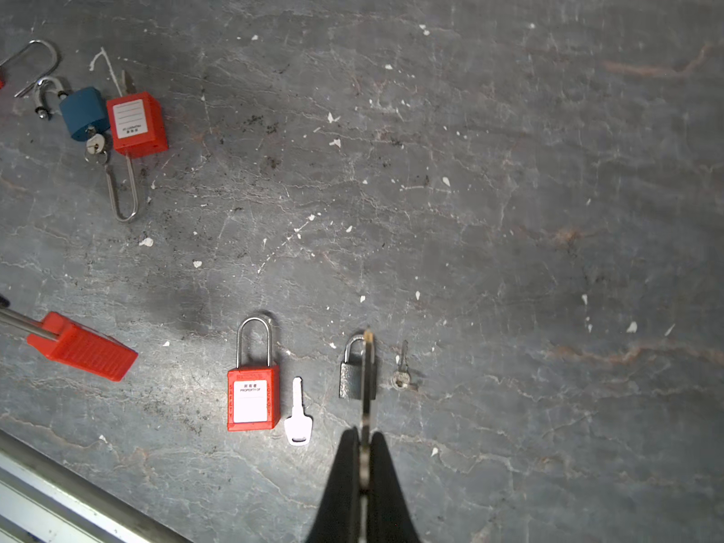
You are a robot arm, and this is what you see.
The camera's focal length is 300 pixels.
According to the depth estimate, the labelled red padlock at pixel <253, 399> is 9.9 in from the camera.
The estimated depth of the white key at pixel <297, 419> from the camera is 10.5 in.
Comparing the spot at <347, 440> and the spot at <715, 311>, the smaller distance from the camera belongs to the spot at <347, 440>.
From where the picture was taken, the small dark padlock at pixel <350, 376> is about 10.3 in away.
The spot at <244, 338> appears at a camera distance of 10.8 in.
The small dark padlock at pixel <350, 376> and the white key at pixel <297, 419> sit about 2.3 in from each other.
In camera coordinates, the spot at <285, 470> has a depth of 10.4 in.
